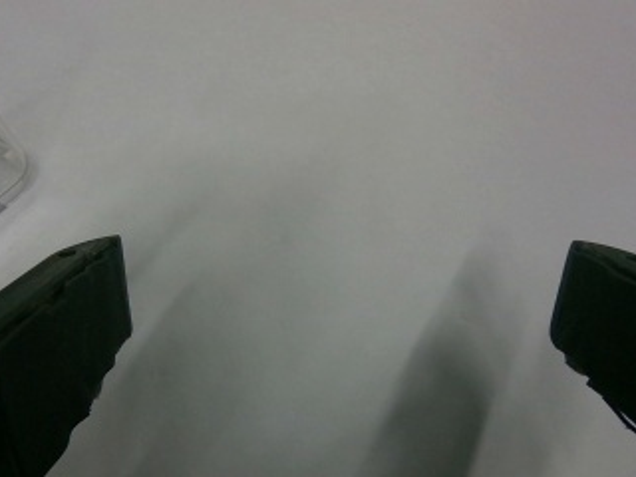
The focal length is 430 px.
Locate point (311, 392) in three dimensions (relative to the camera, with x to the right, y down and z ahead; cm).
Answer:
(-0.2, 3.7, 10.4)

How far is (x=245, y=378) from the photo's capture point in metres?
0.103

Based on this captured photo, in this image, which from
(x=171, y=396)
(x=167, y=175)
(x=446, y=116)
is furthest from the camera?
(x=446, y=116)

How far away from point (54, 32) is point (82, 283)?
11.3 cm

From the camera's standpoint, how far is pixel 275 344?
107mm

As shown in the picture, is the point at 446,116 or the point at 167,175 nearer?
the point at 167,175

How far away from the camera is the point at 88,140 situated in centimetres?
12.3

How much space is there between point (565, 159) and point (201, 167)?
12.1 cm

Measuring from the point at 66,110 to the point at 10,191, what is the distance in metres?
0.030

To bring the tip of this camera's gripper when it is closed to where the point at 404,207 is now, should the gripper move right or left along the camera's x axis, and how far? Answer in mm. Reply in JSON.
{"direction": "right", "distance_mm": 21}

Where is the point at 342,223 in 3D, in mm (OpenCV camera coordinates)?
(7, -4, 125)

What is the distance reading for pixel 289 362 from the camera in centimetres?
10.6

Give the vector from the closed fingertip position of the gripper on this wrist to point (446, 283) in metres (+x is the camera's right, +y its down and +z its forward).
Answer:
(0.031, 0.005, 0.008)

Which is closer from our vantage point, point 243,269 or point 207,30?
point 243,269

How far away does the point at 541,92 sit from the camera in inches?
6.37

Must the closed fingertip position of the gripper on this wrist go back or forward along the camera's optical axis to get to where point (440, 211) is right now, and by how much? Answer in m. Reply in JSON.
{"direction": "forward", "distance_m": 0.018}

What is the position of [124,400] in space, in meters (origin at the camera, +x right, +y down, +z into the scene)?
(-0.044, 0.037, 0.096)

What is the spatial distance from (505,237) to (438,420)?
2.30 inches

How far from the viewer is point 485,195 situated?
13.7 cm

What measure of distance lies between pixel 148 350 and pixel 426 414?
6.9cm

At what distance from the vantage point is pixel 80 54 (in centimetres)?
13.6

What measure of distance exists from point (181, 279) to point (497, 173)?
10.4 centimetres

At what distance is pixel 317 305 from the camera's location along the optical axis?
113mm

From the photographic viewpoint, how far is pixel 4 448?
0.181 feet

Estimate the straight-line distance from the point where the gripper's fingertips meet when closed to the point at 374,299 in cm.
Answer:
1.4

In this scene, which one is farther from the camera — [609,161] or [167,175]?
[609,161]

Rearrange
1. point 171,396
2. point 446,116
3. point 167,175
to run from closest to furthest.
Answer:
1. point 171,396
2. point 167,175
3. point 446,116
